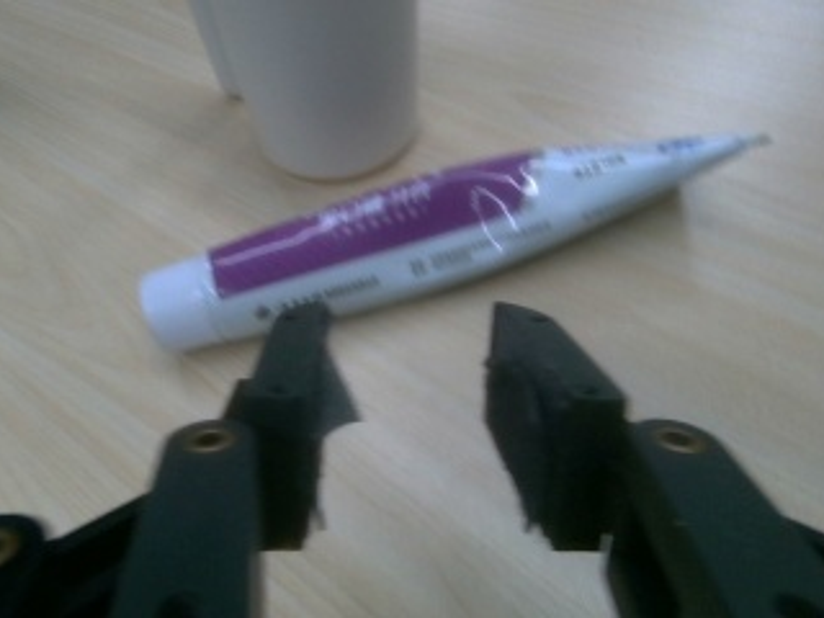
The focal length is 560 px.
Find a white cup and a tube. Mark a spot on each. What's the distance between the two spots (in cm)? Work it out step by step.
White cup: pixel (315, 57), depth ≈ 18.1 cm
Tube: pixel (444, 227), depth ≈ 17.5 cm
Offset in the image plane ≈ 6.9 cm
Depth offset = 18.1 - 17.5 = 0.6 cm
Total distance = √(offset in the image plane² + depth offset²) = √(6.9² + 0.6²) = 6.9 cm
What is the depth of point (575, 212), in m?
0.175
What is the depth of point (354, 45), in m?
0.181
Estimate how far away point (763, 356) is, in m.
0.161
